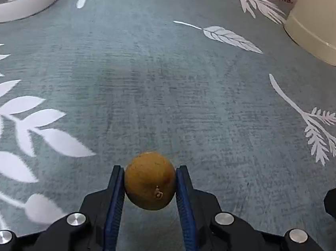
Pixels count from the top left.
Report the depth value at the worktop at pixel column 151, row 91. Measure in centimetres. Tell me briefly. Somewhere near 20.3 cm.
Let's figure out how wide the small brown round fruit at pixel column 151, row 185 is. Measure in centimetres. Tell me briefly. Around 2.4 cm, I'd say.
